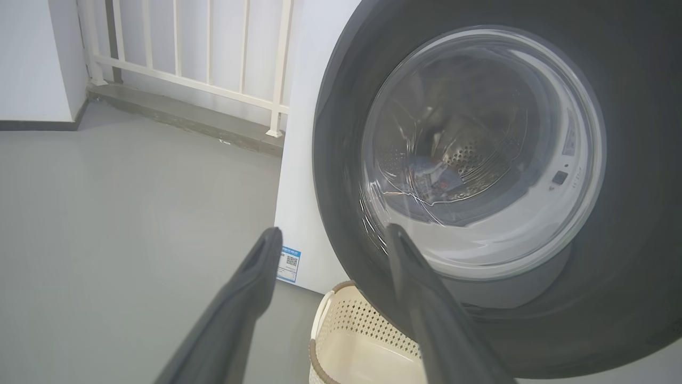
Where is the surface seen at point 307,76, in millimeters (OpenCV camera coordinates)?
(-58, -189, 444)

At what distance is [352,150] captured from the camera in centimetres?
46.0

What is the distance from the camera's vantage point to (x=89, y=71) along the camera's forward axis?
1.23 meters

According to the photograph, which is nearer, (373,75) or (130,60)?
(373,75)

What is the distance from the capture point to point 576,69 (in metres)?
0.34

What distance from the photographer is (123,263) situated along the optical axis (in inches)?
24.36

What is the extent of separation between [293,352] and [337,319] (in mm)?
112

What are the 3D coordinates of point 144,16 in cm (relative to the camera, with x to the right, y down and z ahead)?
(-89.1, -76.7, 111.4)

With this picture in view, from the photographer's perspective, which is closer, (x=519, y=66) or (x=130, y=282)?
(x=519, y=66)

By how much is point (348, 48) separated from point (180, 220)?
72.5cm

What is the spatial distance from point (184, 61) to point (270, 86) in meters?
0.44

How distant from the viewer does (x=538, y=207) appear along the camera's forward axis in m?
0.47

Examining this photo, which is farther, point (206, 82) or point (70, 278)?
point (206, 82)

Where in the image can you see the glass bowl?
(479,149)

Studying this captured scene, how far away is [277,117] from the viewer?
1248 mm

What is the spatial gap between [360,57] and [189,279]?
2.082ft

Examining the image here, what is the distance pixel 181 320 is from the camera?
53.6 cm

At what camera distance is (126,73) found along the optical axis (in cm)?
132.5
